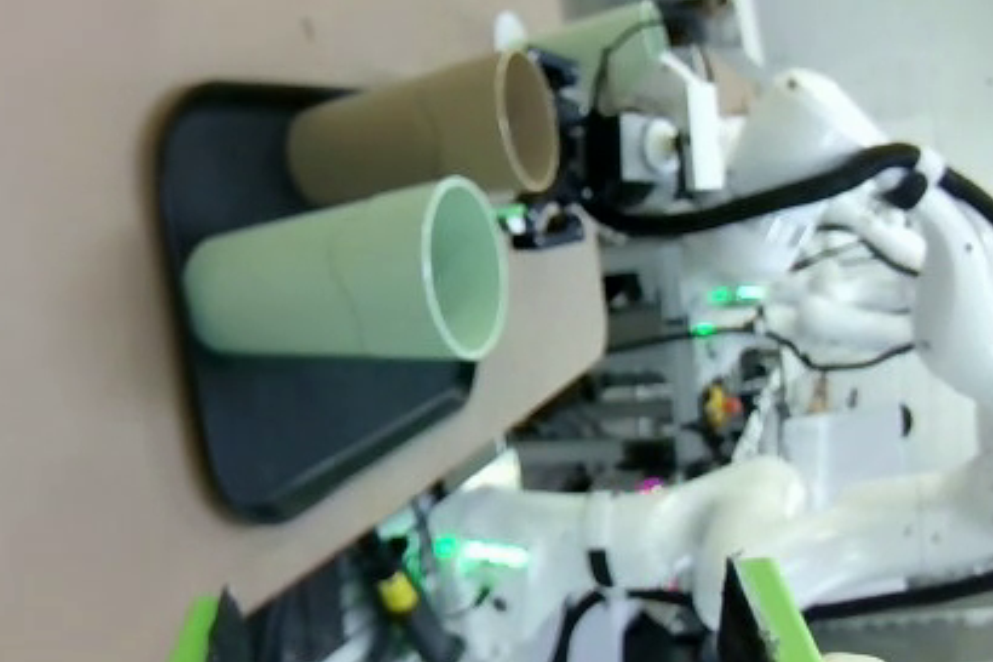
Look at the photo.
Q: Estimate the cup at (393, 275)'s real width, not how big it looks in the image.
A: 73 mm wide.
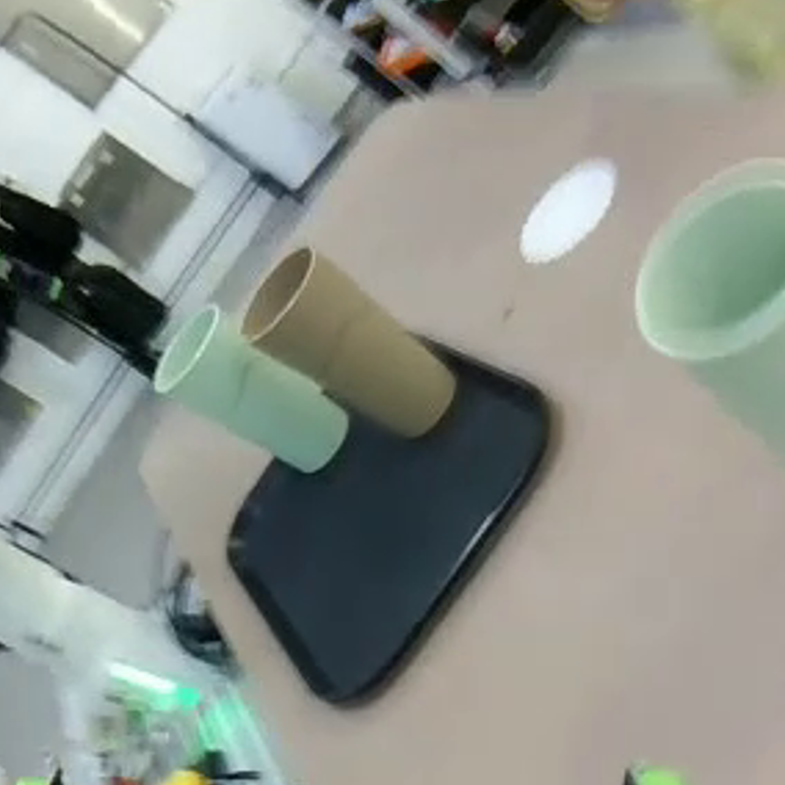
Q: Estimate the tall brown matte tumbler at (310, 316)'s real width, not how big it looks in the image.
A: 71 mm wide.
